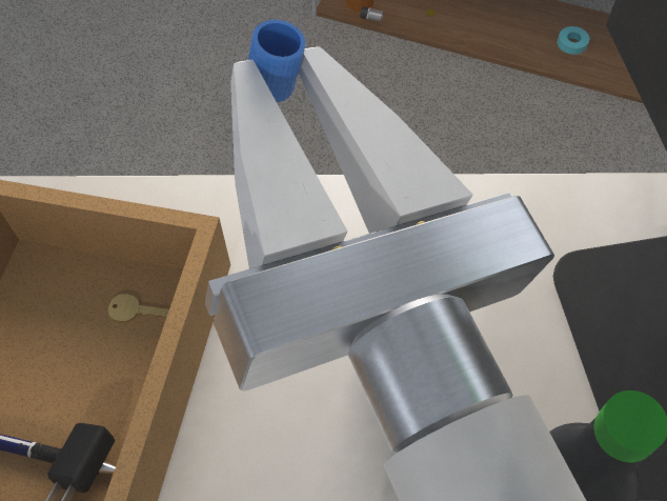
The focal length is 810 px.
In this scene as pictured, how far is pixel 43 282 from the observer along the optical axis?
0.68 meters

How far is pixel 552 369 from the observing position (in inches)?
25.23

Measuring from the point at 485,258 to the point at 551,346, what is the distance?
15.27 inches

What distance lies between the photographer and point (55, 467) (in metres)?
0.57

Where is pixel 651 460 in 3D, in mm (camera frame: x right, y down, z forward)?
(233, 154, 594)

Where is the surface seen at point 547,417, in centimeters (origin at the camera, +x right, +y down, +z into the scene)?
(16.4, 12.8, 62.1)

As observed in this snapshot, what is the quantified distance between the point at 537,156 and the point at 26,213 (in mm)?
1268

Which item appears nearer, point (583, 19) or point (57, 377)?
point (57, 377)

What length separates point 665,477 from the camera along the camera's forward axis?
587 millimetres

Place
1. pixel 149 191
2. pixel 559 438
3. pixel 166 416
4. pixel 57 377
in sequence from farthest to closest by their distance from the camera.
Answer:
pixel 149 191, pixel 57 377, pixel 166 416, pixel 559 438

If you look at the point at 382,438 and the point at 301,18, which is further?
the point at 301,18

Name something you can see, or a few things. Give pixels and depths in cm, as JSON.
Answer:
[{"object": "key", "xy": [132, 308], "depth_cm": 66.5}, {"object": "charger", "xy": [79, 461], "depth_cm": 57.2}, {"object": "bottle", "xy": [612, 446], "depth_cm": 38.2}, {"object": "cap", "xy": [281, 45], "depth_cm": 33.9}]

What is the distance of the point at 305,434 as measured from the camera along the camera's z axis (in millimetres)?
617

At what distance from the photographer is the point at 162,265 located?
0.69m

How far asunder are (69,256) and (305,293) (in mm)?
478

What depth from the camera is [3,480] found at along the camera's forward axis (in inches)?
23.55

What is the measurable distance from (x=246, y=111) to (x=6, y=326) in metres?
0.44

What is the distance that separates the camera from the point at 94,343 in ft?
2.14
